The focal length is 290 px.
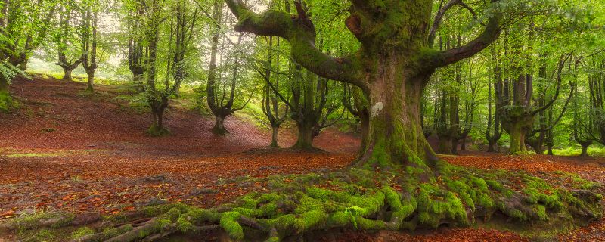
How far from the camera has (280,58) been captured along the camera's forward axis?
19.7 m

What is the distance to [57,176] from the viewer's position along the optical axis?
23.2 ft

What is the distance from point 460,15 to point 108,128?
21092 millimetres

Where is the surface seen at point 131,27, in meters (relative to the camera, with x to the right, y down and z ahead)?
(-12.34, -6.76, 20.80)

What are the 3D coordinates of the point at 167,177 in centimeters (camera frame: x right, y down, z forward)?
(-302, 126, 644)

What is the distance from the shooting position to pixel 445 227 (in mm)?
5027

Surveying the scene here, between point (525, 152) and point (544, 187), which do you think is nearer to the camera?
point (544, 187)

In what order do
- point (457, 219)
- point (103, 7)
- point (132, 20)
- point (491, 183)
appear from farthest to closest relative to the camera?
point (132, 20)
point (103, 7)
point (491, 183)
point (457, 219)

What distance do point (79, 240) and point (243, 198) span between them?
1.85m

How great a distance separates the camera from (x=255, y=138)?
2545cm

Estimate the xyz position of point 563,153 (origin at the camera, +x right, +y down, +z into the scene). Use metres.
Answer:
(22.64, 2.85, 24.91)

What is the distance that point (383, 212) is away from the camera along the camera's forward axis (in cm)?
464

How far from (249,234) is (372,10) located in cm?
570

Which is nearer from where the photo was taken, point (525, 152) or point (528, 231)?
point (528, 231)

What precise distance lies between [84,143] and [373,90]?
627 inches

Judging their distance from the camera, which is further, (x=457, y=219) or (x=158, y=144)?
(x=158, y=144)

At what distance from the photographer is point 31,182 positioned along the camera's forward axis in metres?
6.02

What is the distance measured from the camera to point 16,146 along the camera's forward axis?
12.6 metres

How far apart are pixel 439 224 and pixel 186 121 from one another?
22635 mm

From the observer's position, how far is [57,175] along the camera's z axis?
7.21 metres

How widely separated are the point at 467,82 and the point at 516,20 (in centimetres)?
1751

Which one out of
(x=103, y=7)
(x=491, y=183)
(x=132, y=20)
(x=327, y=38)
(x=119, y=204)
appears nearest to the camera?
(x=119, y=204)

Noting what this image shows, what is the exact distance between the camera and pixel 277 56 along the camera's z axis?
1736 cm
